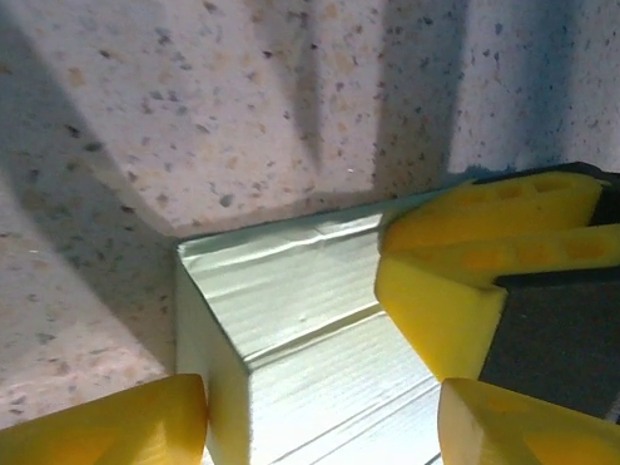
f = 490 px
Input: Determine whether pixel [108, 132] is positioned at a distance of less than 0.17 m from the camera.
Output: yes
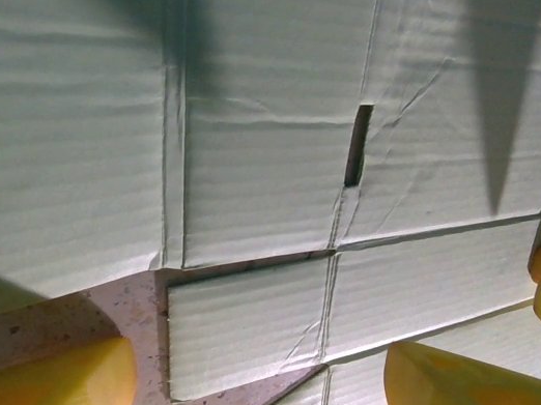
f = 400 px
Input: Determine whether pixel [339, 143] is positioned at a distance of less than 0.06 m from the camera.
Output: no
